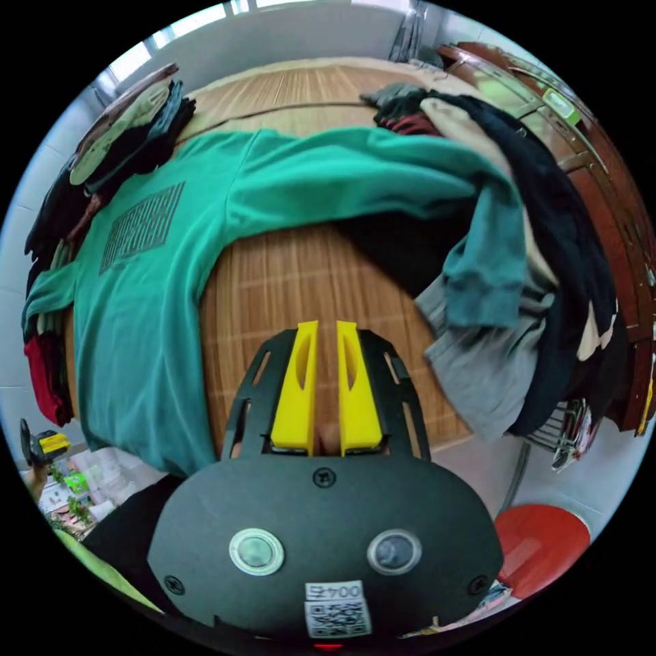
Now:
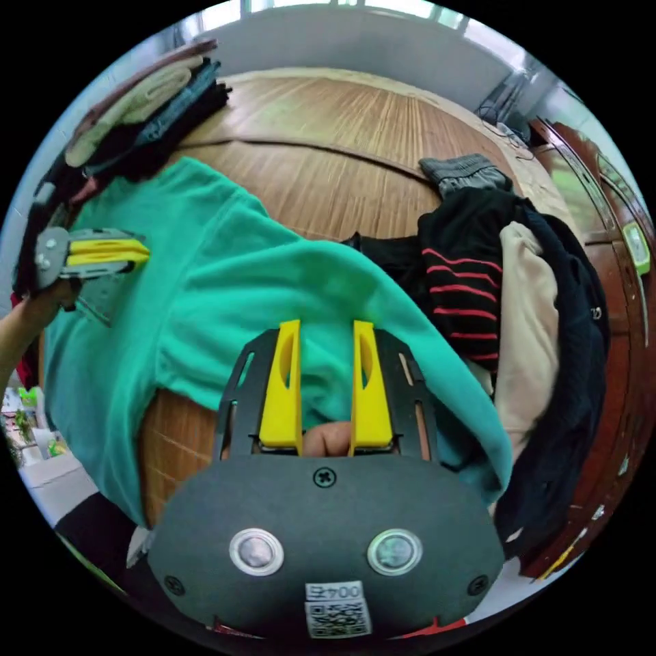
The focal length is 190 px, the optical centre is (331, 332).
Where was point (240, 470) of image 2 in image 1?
on the gripper
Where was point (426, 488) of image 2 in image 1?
on the gripper
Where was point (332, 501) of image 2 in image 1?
on the gripper
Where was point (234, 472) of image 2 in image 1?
on the gripper
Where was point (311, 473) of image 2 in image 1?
on the gripper
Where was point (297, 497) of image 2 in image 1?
on the gripper
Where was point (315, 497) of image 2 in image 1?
on the gripper
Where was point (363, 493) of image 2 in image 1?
on the gripper
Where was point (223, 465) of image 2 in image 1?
on the gripper
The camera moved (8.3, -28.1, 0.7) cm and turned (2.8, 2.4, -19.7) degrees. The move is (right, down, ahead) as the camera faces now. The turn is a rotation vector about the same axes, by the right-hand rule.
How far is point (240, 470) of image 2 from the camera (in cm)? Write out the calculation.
Same point in image 1: it moves with the camera, so can't triangulate
Estimated depth ≈ 4.4 cm
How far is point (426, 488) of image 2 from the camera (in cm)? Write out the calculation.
Same point in image 1: it moves with the camera, so can't triangulate
Estimated depth ≈ 4.0 cm
